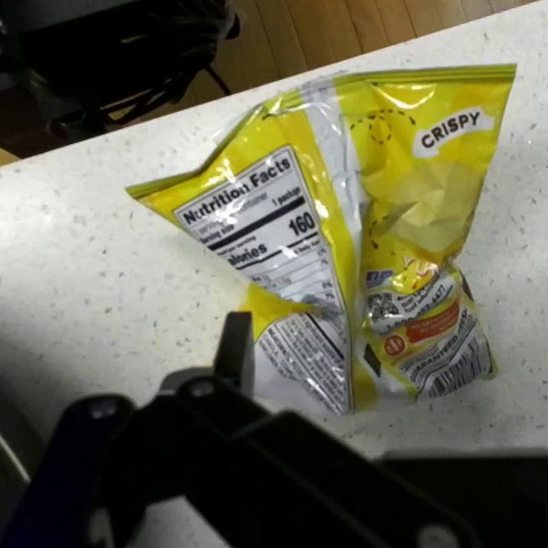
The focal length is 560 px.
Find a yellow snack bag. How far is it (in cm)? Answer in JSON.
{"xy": [351, 252], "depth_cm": 16.9}
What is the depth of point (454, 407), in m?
0.25
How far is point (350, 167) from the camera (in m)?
0.17
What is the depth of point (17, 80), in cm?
25.7
